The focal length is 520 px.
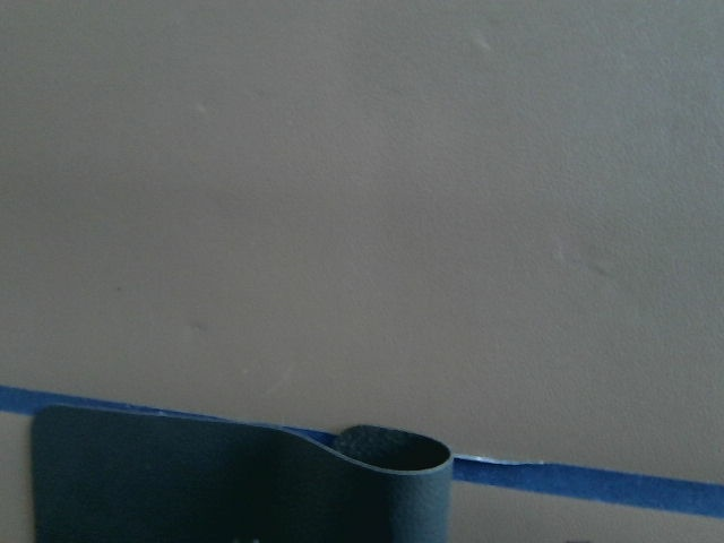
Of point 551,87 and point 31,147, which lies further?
point 31,147

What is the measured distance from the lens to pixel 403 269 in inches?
6.42

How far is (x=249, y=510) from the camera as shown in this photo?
0.555 feet

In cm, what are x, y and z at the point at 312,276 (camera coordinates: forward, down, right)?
(16.9, 0.2, -1.6)

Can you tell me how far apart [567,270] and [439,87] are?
67 millimetres

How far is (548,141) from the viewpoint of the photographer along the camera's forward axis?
0.153 m

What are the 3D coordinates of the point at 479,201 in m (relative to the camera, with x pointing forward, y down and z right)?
(0.157, -0.020, 0.035)

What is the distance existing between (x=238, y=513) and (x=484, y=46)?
0.165 meters

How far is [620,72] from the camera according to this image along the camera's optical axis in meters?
0.148

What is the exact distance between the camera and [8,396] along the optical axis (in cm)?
19.4

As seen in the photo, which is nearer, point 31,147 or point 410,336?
point 410,336

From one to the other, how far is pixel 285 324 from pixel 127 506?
0.085 m

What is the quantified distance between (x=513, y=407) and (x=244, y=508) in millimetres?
92

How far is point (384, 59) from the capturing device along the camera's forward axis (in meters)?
0.160

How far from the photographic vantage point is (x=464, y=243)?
15.9 centimetres

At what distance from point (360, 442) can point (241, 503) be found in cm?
4.4

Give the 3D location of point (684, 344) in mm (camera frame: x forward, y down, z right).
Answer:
(149, 21, 92)

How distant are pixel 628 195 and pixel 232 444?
0.471 ft

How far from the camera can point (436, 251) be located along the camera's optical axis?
16.1cm

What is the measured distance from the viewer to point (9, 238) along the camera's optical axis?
190 millimetres
